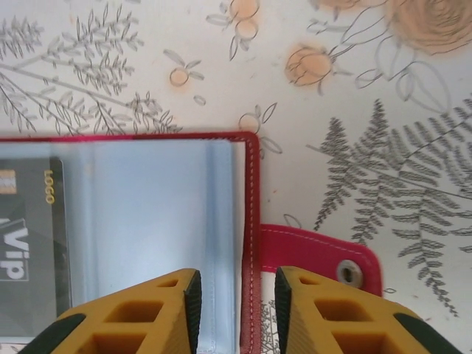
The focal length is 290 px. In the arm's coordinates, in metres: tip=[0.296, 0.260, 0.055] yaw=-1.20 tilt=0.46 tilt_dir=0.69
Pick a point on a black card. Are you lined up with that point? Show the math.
Black card: at (35, 285)
Spot straight below the gripper: (251, 251)
Offset right in the image ≈ -0.105 m
Offset up in the image ≈ -0.019 m
Image right, in the arm's axes = (cos(yaw), sin(yaw)) = (cos(-1.20), sin(-1.20)) = (0.362, -0.932)
Image up, in the arm's axes = (-sin(yaw), cos(yaw)) = (0.932, 0.362)
Move = offset right * image right + offset up * image up = -0.105 * (0.362, -0.932) + (-0.019) * (0.932, 0.362) = (-0.056, 0.091) m
Target = tip + move = (0.296, 0.260) + (-0.056, 0.091) = (0.240, 0.351) m
Distance to move = sqrt((-0.056)^2 + 0.091^2) = 0.107 m
Lined up (within 0.02 m)? 0.107 >= 0.02, so no
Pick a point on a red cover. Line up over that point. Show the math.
Red cover: at (249, 342)
Spot straight below the gripper: (251, 251)
Offset right in the image ≈ -0.001 m
Offset up in the image ≈ -0.045 m
Image right, in the arm's axes = (cos(yaw), sin(yaw)) = (cos(-1.20), sin(-1.20)) = (0.362, -0.932)
Image up, in the arm's axes = (-sin(yaw), cos(yaw)) = (0.932, 0.362)
Move = offset right * image right + offset up * image up = -0.001 * (0.362, -0.932) + (-0.045) * (0.932, 0.362) = (-0.042, -0.015) m
Target = tip + move = (0.296, 0.260) + (-0.042, -0.015) = (0.254, 0.245) m
Distance to move = sqrt((-0.042)^2 + (-0.015)^2) = 0.045 m
Lined up to begin with (within 0.02 m)? 0.045 >= 0.02, so no
